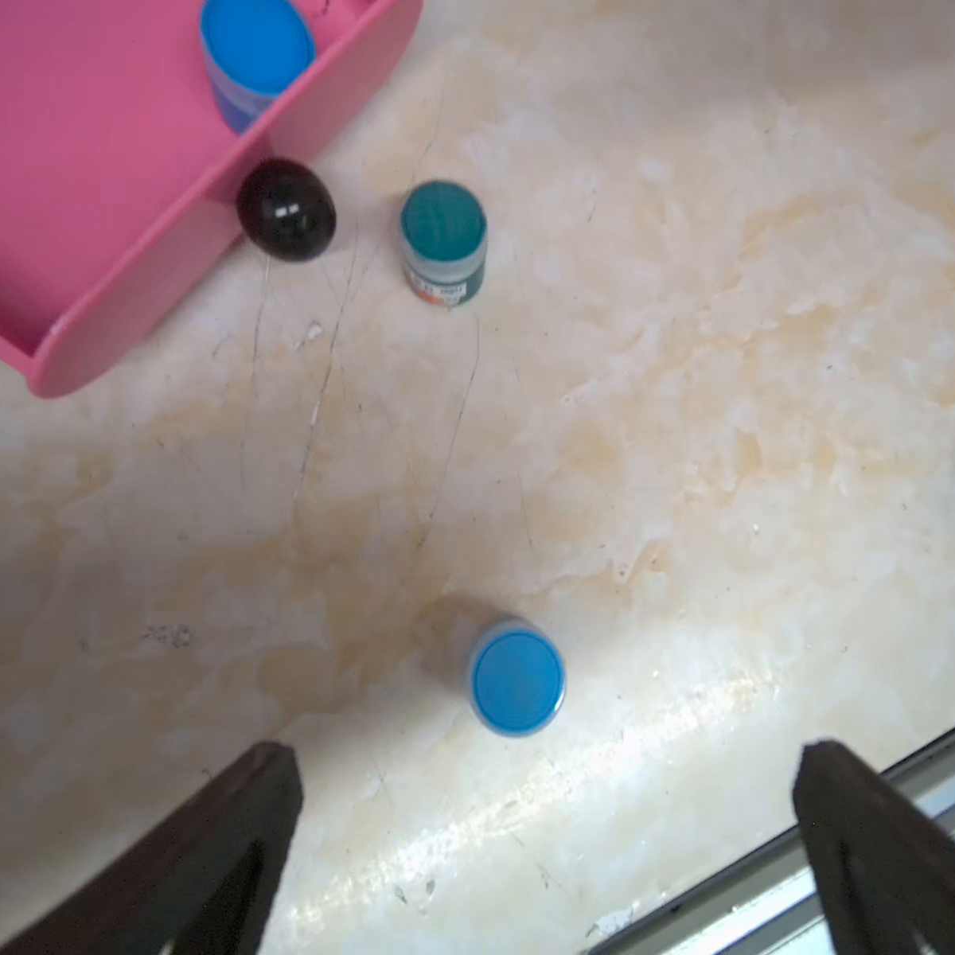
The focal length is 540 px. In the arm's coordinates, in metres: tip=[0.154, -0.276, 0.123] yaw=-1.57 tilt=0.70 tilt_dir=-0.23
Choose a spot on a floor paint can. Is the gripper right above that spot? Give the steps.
Floor paint can: pixel (518, 680)
Where the gripper would land: (495, 693)
Error right in the image ≈ 0.007 m
Error up in the image ≈ 0.003 m
Image right, in the arm's axes = (cos(yaw), sin(yaw)) = (cos(-1.57), sin(-1.57)) = (0.001, -1.000)
Image up, in the arm's axes = (-sin(yaw), cos(yaw)) = (1.000, 0.001)
Move = error right · image right + error up · image up = 0.007 · (0.001, -1.000) + 0.003 · (1.000, 0.001) = (0.003, -0.007) m
Target = tip + move = (0.154, -0.276) + (0.003, -0.007) = (0.157, -0.283) m
Length of the move = √(0.003² + (-0.007)²) = 0.008 m
Lined up (within 0.02 m)? 0.008 < 0.02, so yes
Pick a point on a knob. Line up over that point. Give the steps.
Knob: pixel (286, 212)
Where the gripper would land: (495, 693)
Error right in the image ≈ -0.071 m
Error up in the image ≈ 0.143 m
Image right, in the arm's axes = (cos(yaw), sin(yaw)) = (cos(-1.57), sin(-1.57)) = (0.001, -1.000)
Image up, in the arm's axes = (-sin(yaw), cos(yaw)) = (1.000, 0.001)
Move = error right · image right + error up · image up = -0.071 · (0.001, -1.000) + 0.143 · (1.000, 0.001) = (0.143, 0.071) m
Target = tip + move = (0.154, -0.276) + (0.143, 0.071) = (0.297, -0.205) m
Length of the move = √(0.143² + 0.071²) = 0.160 m
Lined up already (within 0.02 m)? 0.160 ≥ 0.02, so no
